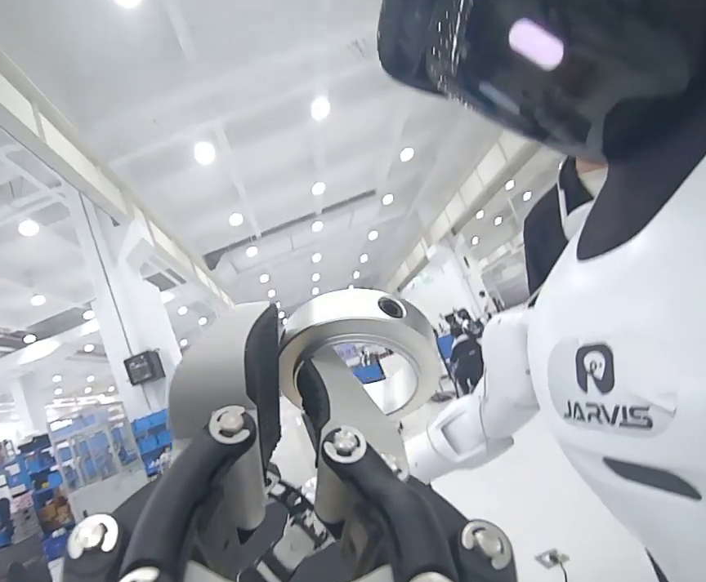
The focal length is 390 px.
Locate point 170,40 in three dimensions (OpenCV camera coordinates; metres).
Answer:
(-2.142, -2.983, 4.610)

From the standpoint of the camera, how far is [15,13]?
11.699ft

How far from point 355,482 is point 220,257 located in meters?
9.350

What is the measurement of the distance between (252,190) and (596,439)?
309.39 inches

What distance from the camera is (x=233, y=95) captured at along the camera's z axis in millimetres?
5671

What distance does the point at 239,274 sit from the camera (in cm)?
902.3

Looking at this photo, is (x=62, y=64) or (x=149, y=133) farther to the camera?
(x=149, y=133)

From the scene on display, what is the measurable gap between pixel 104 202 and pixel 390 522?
6.736 metres

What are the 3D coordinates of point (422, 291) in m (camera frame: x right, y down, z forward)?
(1.545, 0.037, 9.205)

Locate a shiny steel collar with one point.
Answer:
(350, 309)

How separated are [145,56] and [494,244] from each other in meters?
7.493

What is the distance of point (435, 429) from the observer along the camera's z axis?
0.714m

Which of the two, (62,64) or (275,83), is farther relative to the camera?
(275,83)

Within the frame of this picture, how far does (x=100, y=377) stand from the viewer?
6685mm

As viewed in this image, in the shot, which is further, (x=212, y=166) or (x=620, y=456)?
(x=212, y=166)

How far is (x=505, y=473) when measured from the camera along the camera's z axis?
3156mm

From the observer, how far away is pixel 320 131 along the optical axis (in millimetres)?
7024

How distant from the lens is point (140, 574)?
0.167ft
